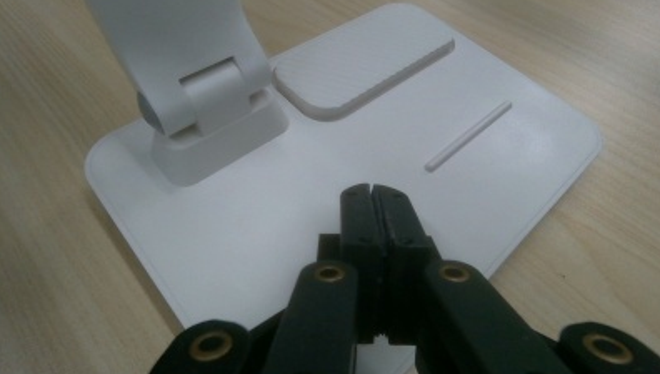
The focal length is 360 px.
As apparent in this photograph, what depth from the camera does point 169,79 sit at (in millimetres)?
102

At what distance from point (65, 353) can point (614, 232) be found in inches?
7.50

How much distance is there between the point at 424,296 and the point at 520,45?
7.71 inches

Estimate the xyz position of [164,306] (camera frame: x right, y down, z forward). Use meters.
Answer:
(-0.052, 0.037, 0.113)

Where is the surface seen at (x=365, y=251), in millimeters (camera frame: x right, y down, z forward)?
(7, 13, 74)

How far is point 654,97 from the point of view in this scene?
0.606 ft

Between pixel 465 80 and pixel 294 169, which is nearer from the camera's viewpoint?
pixel 294 169

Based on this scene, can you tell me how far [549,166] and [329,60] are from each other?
97 millimetres

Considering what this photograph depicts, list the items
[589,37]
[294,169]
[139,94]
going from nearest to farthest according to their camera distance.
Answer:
1. [139,94]
2. [294,169]
3. [589,37]

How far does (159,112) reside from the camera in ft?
0.334

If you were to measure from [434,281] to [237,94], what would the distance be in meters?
0.082

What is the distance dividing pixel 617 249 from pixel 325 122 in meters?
0.119

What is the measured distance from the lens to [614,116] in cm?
17.5

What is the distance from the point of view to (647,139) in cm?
16.6

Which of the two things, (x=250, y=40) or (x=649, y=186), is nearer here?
(x=250, y=40)

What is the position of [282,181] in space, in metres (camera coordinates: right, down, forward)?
(-0.016, -0.002, 0.124)

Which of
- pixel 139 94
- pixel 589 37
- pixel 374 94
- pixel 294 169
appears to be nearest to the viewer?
pixel 139 94

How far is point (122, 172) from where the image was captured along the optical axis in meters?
0.122

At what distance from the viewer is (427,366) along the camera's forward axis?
0.068 metres

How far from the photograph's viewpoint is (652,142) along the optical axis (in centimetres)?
16.6

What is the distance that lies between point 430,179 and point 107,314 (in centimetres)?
11.3

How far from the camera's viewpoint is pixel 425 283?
6.6cm
